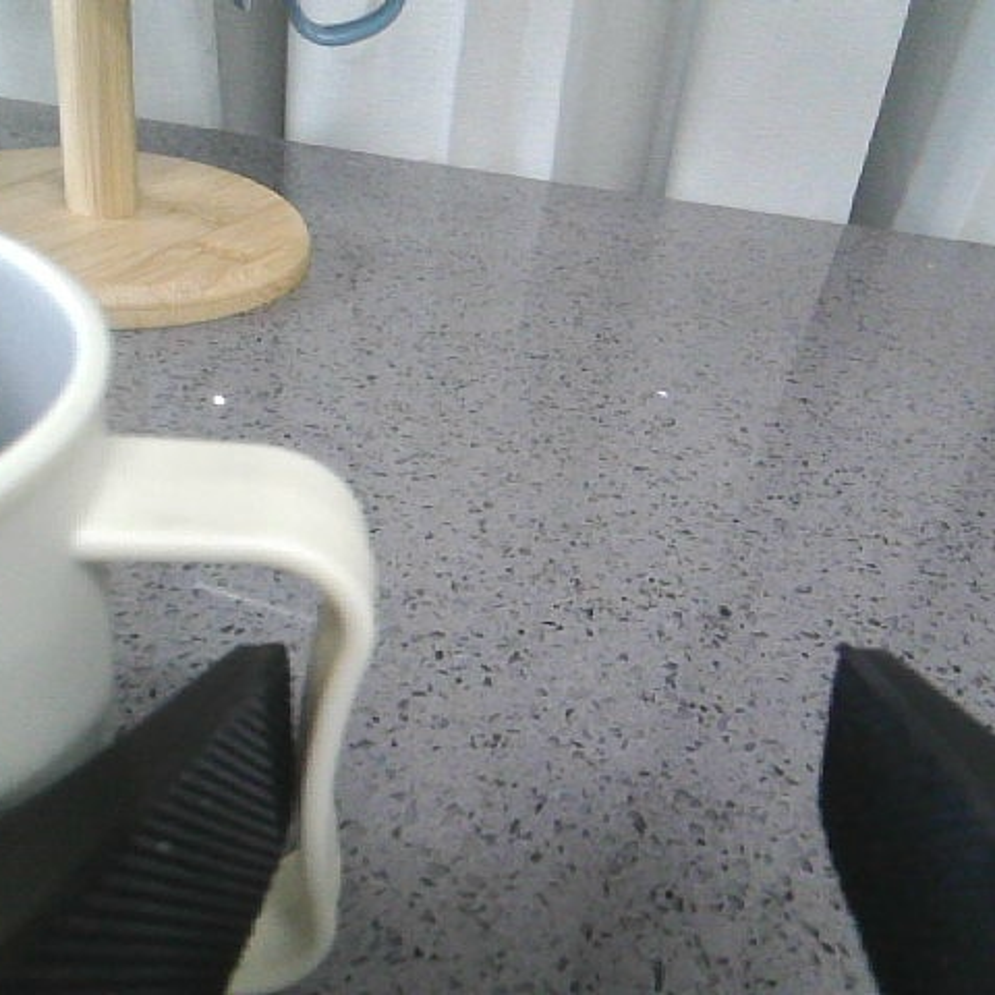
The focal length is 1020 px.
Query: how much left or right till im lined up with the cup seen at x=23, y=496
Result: Left: 4.5 centimetres
